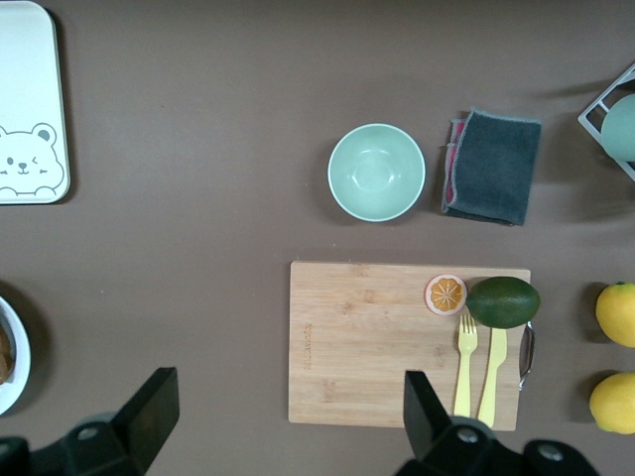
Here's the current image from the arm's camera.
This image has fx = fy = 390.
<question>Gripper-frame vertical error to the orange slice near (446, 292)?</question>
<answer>Down by 5.3 cm.</answer>
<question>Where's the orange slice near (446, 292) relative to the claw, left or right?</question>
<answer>Right.</answer>
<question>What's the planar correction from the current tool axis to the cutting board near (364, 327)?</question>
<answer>Right by 7.7 cm; down by 10.6 cm.</answer>
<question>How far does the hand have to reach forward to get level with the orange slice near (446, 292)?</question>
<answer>35.3 cm.</answer>
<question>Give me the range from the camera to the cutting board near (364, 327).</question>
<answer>53.7 cm.</answer>
